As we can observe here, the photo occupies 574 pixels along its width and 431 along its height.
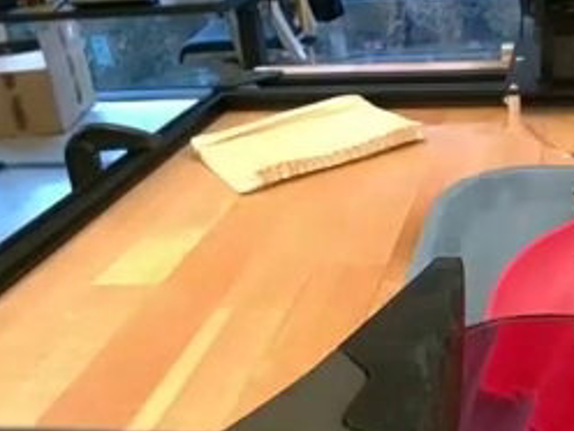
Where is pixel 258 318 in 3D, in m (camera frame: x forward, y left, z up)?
(0.490, 0.016, -0.064)

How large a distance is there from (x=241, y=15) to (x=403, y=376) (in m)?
2.292

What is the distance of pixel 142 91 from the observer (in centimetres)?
361.7

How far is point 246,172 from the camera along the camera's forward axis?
2.319 feet

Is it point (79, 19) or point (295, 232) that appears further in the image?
point (79, 19)

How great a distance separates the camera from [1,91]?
339.0 centimetres

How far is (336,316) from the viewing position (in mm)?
477

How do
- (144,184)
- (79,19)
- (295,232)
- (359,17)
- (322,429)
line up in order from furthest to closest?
1. (359,17)
2. (79,19)
3. (144,184)
4. (295,232)
5. (322,429)

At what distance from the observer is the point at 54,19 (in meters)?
2.122

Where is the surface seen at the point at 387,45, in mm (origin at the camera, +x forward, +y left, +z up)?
(3315, -451, 764)

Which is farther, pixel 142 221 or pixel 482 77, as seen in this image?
pixel 482 77

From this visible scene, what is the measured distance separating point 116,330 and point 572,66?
1.651ft

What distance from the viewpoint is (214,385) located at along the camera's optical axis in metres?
0.436

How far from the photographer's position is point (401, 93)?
83.7cm

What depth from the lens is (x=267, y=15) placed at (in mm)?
2498

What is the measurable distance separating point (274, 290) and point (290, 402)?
0.456 metres

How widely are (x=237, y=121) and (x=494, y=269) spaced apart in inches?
17.95

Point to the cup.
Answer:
(498, 427)
